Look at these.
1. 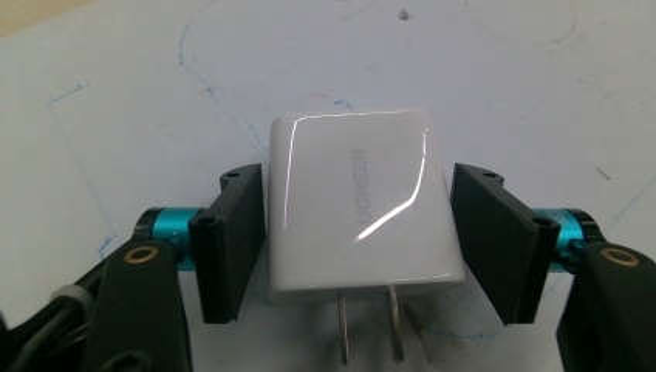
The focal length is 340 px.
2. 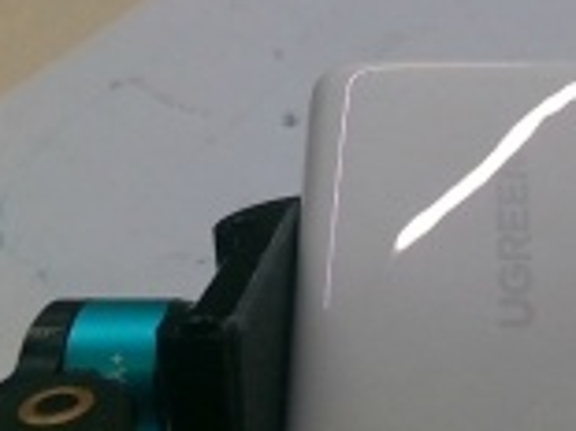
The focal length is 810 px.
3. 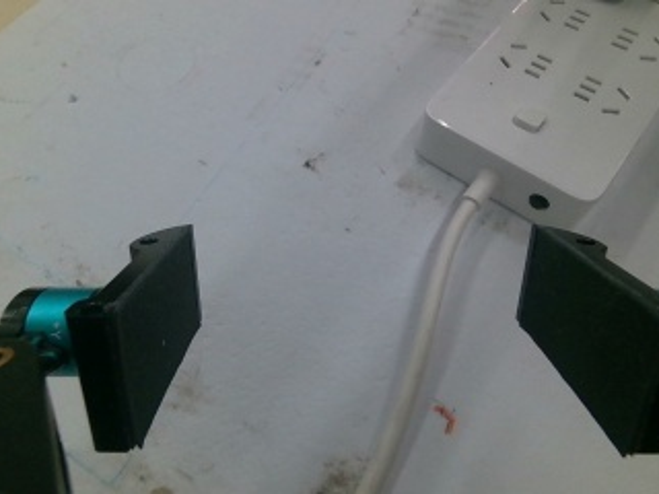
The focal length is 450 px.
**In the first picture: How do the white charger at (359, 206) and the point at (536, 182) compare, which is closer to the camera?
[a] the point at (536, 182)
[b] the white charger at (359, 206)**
[b]

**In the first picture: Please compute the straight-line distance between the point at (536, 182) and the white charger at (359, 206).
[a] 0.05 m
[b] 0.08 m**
[b]

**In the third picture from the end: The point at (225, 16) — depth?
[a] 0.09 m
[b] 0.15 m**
[b]

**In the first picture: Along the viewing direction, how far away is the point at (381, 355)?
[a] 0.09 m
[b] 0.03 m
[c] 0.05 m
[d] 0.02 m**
[a]

